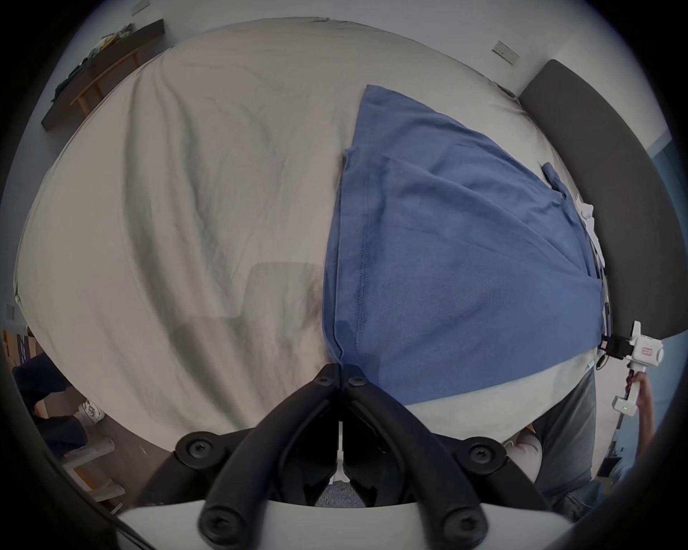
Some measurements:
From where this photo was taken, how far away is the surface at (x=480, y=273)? about 0.176 m
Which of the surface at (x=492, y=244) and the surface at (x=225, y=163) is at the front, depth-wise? the surface at (x=225, y=163)
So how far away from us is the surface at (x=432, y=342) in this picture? about 0.161 m
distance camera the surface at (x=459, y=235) about 0.178 m
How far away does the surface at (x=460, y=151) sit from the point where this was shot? about 0.207 m
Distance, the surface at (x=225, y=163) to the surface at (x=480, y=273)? about 0.275 m
